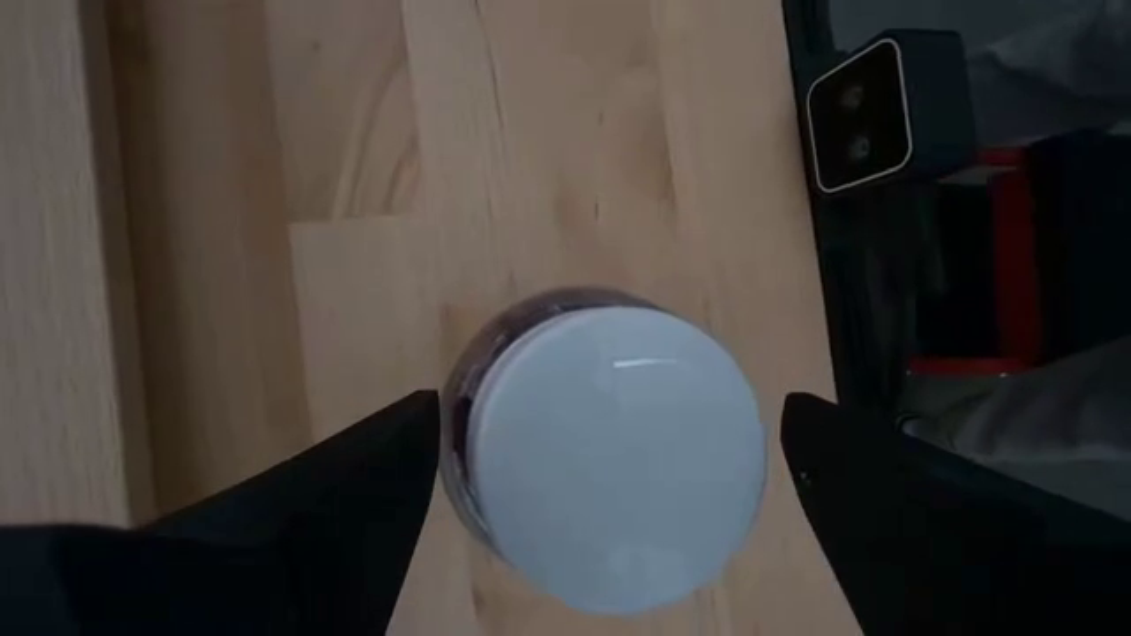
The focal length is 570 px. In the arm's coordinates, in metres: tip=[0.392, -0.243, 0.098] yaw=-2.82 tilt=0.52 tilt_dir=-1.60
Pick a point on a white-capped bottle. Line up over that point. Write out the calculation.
White-capped bottle: at (607, 463)
Going straight down, the gripper lands at: (622, 423)
Error right in the image ~ -0.006 m
Error up in the image ~ -0.006 m
Image right, in the arm's axes = (cos(yaw), sin(yaw)) = (cos(-2.82), sin(-2.82)) = (-0.949, -0.316)
Image up, in the arm's axes = (-sin(yaw), cos(yaw)) = (0.316, -0.949)
Move = error right * image right + error up * image up = -0.006 * (-0.949, -0.316) + (-0.006) * (0.316, -0.949) = (0.004, 0.008) m
New position = tip + move = (0.392, -0.243) + (0.004, 0.008) = (0.396, -0.235) m
Distance to move = sqrt(0.004**2 + 0.008**2) = 0.009 m
Lined up before the move (within 0.02 m)? 0.009 < 0.02, so yes
